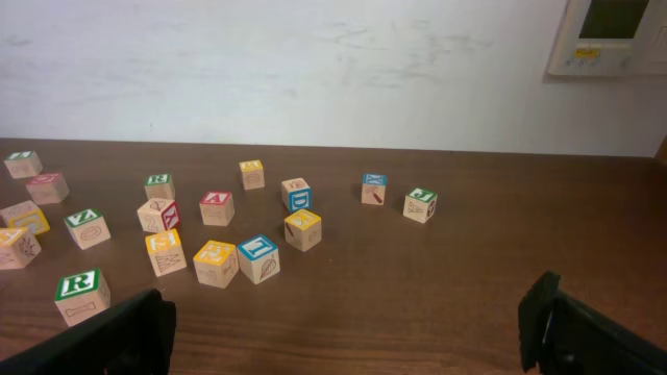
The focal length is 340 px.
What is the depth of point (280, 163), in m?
0.576
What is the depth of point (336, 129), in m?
0.627
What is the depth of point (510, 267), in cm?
36.3
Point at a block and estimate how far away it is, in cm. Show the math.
Pixel: (216, 258)
Edge pixels: (193, 259), (237, 268)
Apparent span = √((237 - 193)² + (268 - 259)²) = 45 px
True span ≈ 4.2 cm
Depth = focal length × true span / apparent span = 340 × 4.2 / 45 = 31.7 cm
